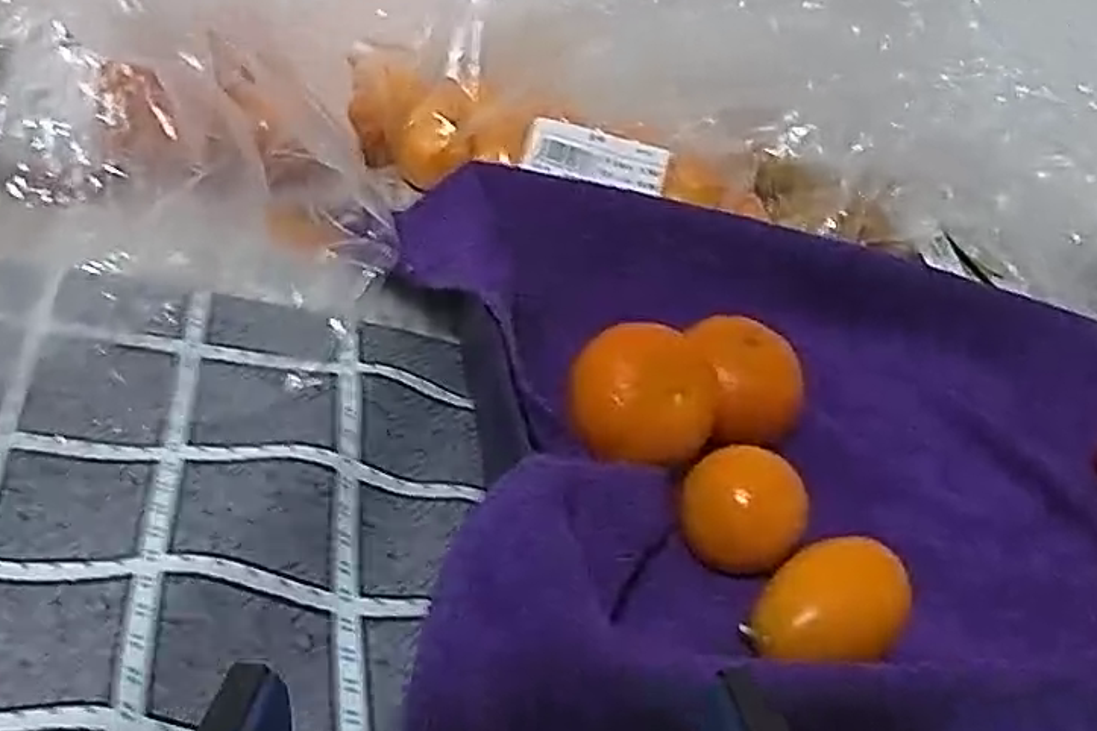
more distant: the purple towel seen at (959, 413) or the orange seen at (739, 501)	the purple towel
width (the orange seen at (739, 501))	3.2 cm
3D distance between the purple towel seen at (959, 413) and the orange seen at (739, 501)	16.4 cm
